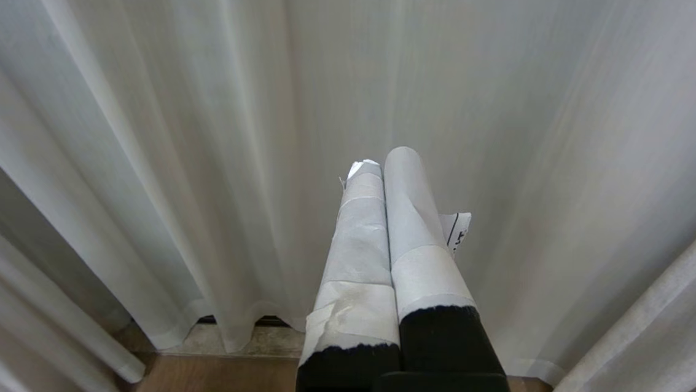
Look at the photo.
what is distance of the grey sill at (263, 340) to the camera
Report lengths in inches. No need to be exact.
Approximately 39 in.
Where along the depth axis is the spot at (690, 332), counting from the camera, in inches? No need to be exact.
It's roughly 24 in from the lens.
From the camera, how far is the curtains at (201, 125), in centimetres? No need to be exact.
The camera is 61 cm from the curtains at (201, 125).
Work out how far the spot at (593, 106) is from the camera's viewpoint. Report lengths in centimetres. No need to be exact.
The spot at (593, 106) sits about 52 cm away.
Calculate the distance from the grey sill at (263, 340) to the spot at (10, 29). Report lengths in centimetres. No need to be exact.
~78 cm
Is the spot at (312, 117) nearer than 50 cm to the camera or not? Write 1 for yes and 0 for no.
0
